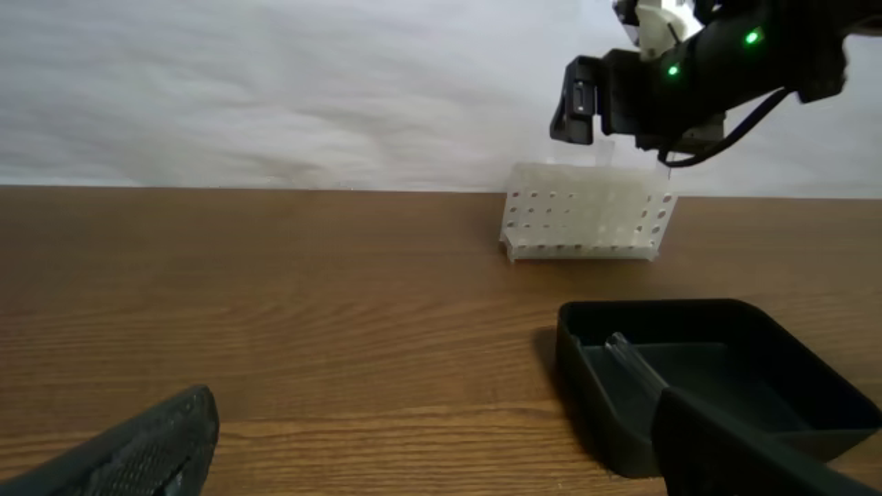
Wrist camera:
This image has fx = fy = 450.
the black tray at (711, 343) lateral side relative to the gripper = right
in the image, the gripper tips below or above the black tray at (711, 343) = below
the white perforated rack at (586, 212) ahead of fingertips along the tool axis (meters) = 0.38
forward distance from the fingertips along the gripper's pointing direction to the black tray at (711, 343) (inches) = 10
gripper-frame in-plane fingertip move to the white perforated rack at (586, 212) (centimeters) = right 15 / down 10
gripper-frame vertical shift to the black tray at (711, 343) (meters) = down 0.17
